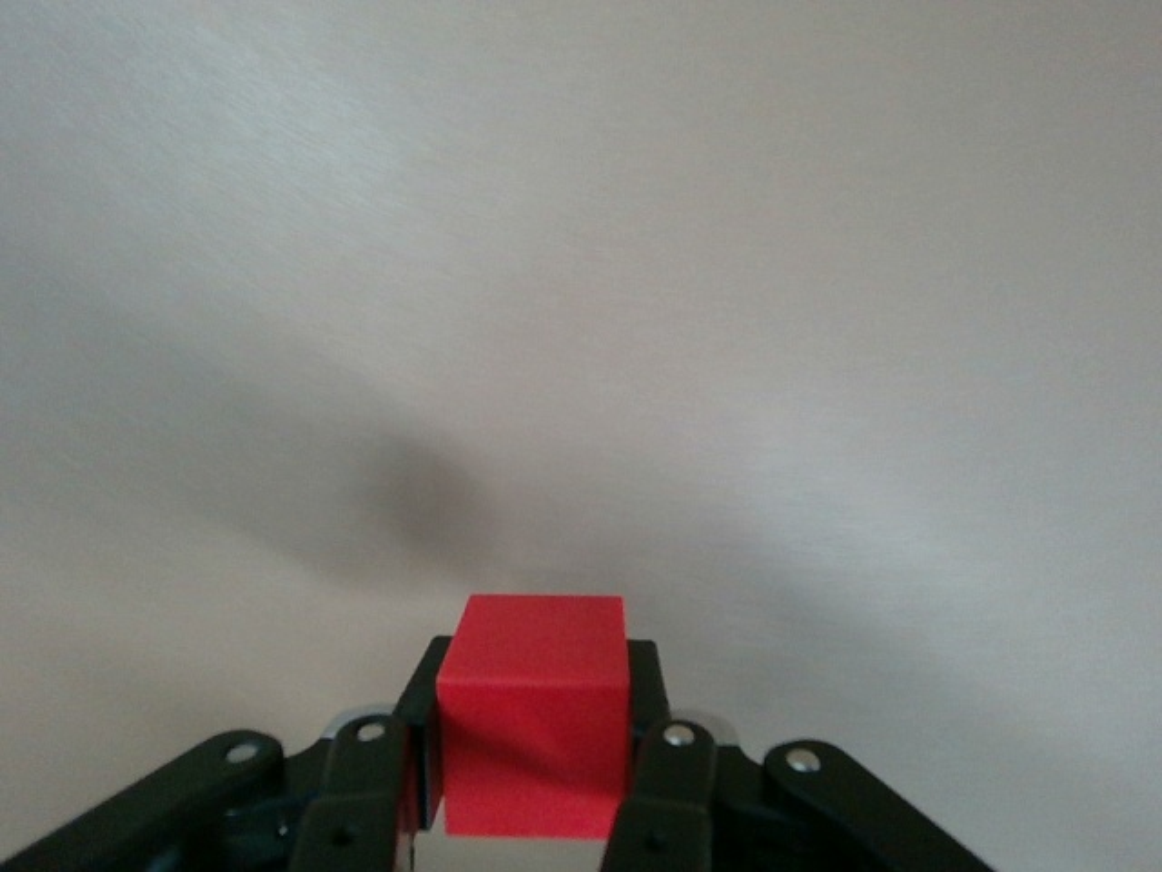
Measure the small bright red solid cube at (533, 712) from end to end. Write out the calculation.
True size ≈ 4.8 cm
Edge pixels: (531, 837), (535, 595)
Size in the image = √((535 - 531)² + (837 - 595)²) = 242 px
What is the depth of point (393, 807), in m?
0.093
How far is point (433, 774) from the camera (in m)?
0.132
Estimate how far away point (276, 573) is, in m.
0.189
